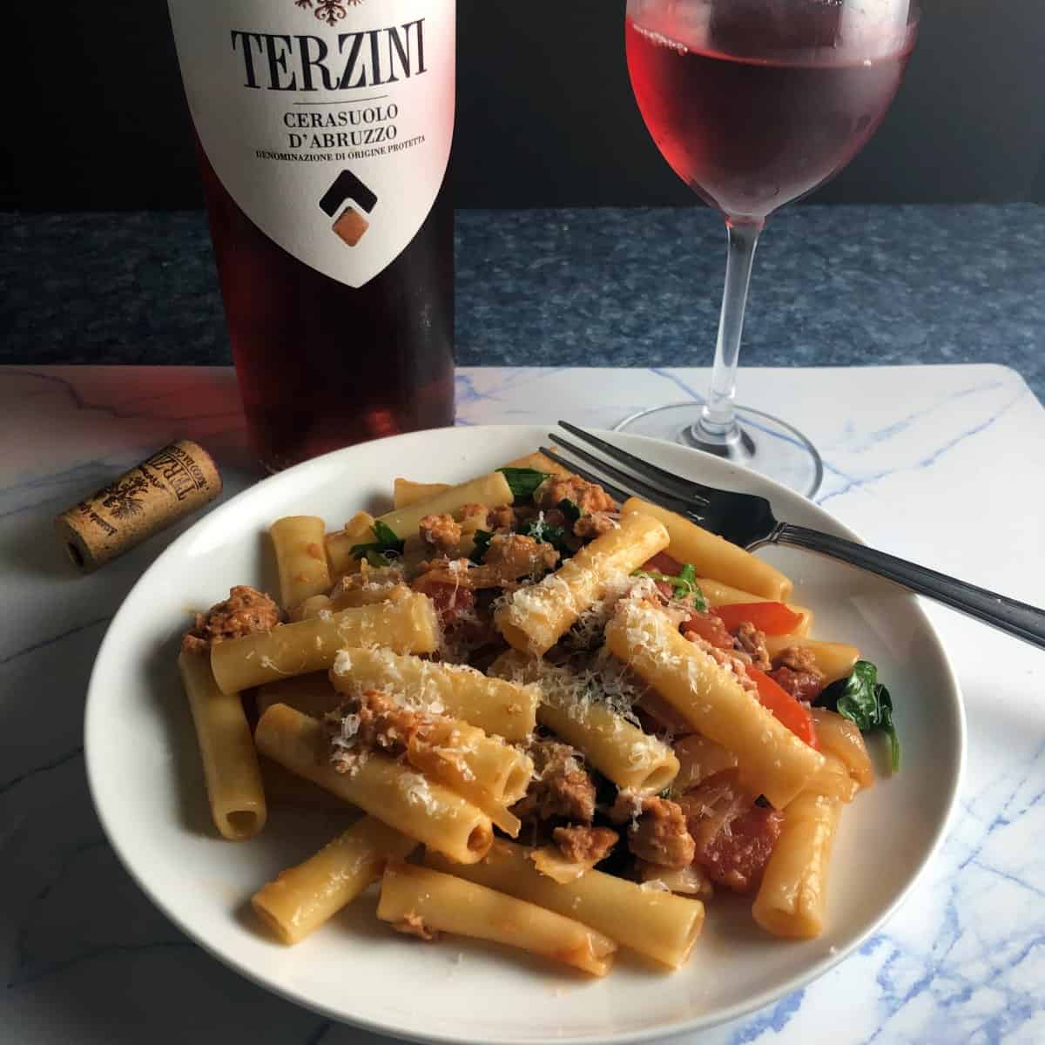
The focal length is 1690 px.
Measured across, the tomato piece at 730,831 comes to 26 millimeters.
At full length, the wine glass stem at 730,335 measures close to 65 millimeters.
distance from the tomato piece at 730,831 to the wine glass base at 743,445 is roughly 172 millimeters
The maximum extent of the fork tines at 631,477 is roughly 45 millimeters.
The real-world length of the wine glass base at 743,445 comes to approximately 62 millimeters.
